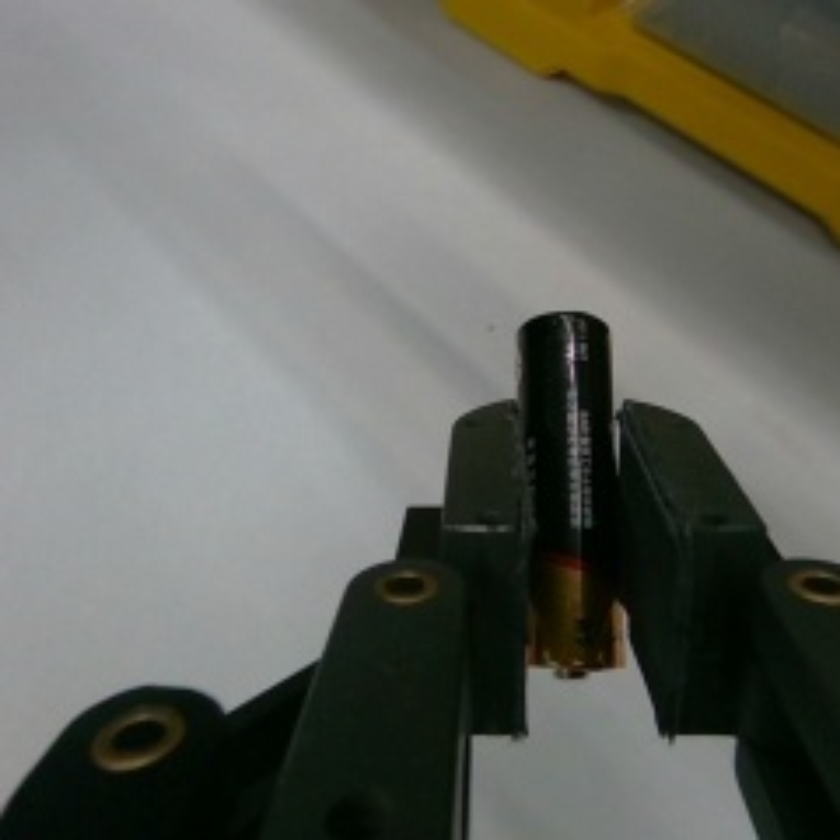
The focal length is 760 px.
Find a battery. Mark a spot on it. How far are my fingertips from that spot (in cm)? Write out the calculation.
Where the fingertips would meet: pixel (566, 463), depth: about 11.2 cm
Battery: pixel (565, 414), depth: about 9.1 cm
Ahead = object depth - fingertip depth = 9.1 - 11.2 = -2.1 cm
Right of the fingertips: about -0.2 cm
Down from the fingertips: about -0.7 cm
Straight-line distance = sqrt(ahead^2 + right^2 + down^2) = sqrt((-2.1)^2 + (-0.2)^2 + (-0.7)^2) = 2.2 cm
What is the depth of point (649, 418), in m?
0.10
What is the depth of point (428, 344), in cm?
20.1
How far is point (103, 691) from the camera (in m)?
0.15
